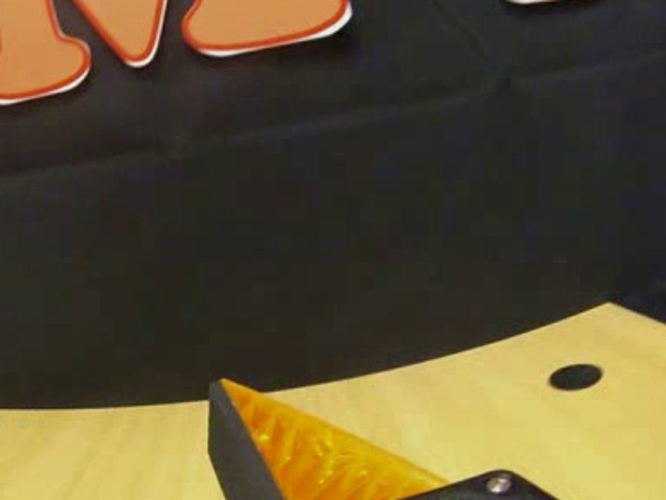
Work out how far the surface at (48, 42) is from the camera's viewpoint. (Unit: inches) 19.7
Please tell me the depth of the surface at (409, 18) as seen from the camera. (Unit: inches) 21.5
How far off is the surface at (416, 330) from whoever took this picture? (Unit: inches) 24.7
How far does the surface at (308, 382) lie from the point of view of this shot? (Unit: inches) 24.6
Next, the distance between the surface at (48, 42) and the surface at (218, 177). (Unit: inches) 9.6
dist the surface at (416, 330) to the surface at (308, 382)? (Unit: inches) 5.3
